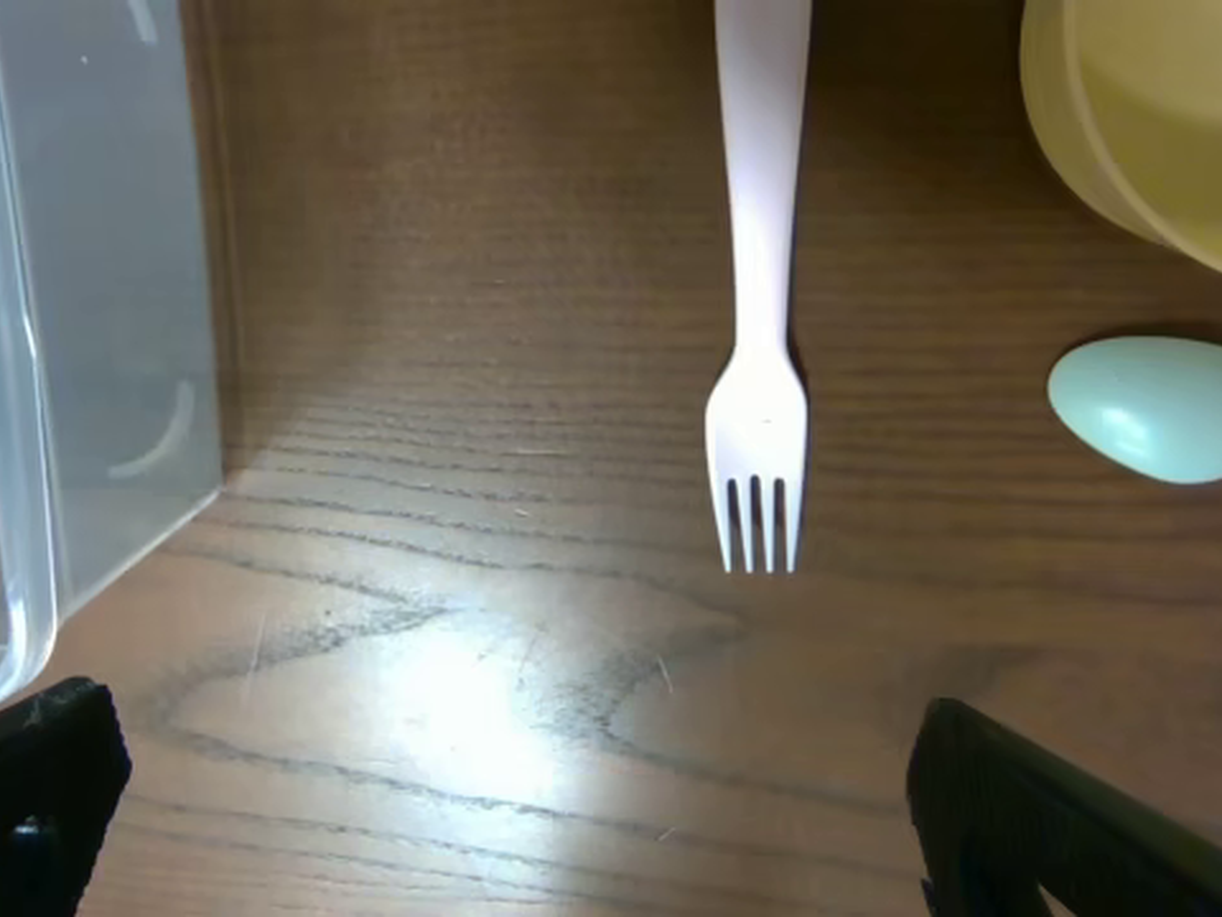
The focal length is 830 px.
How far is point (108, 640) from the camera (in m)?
0.260
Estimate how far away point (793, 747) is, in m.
0.237
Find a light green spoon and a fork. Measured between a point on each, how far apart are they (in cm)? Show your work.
Light green spoon: pixel (1169, 403), depth ~ 19.5 cm
Fork: pixel (757, 59), depth ~ 19.2 cm
Gap in the image plane ~ 12.8 cm
Depth gap = 19.5 - 19.2 = 0.3 cm
Distance = sqrt(gap in the image plane**2 + depth gap**2) = sqrt(12.8**2 + 0.3**2) = 12.8 cm
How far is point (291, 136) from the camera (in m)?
0.216
